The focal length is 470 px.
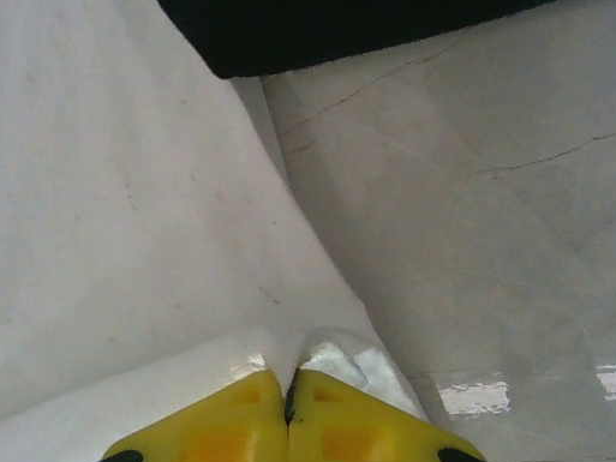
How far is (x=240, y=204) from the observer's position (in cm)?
14.6

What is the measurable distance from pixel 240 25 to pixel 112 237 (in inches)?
3.91

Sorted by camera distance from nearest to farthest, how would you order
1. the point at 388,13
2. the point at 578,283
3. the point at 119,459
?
the point at 119,459 → the point at 388,13 → the point at 578,283

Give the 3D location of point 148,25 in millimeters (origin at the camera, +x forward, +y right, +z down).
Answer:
(138, -48, -62)

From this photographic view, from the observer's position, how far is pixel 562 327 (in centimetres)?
12.7

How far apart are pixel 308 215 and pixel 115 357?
103 millimetres

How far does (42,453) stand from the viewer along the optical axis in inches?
8.16

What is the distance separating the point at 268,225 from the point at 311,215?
0.047ft

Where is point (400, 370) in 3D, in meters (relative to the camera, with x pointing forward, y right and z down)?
(0.144, 0.028, 0.042)

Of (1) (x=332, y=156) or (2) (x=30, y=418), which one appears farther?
(2) (x=30, y=418)

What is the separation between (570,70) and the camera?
109 millimetres

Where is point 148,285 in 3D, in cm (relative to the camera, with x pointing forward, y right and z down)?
(16.7, -5.8, 1.9)

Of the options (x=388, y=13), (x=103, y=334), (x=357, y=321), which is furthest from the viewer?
(x=103, y=334)

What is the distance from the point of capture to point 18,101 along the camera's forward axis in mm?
161

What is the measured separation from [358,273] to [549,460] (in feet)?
0.248

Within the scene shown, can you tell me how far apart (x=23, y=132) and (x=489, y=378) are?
0.176 m

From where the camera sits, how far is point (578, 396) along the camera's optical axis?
13.1 cm

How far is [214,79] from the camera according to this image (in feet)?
0.446

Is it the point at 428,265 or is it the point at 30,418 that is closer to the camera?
the point at 428,265

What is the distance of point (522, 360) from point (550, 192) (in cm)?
4.7

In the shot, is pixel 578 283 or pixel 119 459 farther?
pixel 578 283

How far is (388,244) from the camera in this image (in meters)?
0.135

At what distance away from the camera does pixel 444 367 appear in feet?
0.461
